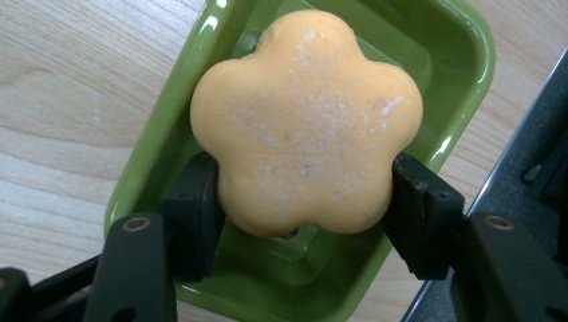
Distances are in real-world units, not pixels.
The Euclidean distance from the point at (556, 142) to the point at (453, 195) measures 1.172 m.
The distance separating the point at (134, 158) and the point at (445, 256) is roughly 0.089 m.
The point at (453, 195) lies at roughly 0.071 m from the camera.
The real-world distance between the point at (119, 71) and the point at (42, 108) is approximately 0.032 m.
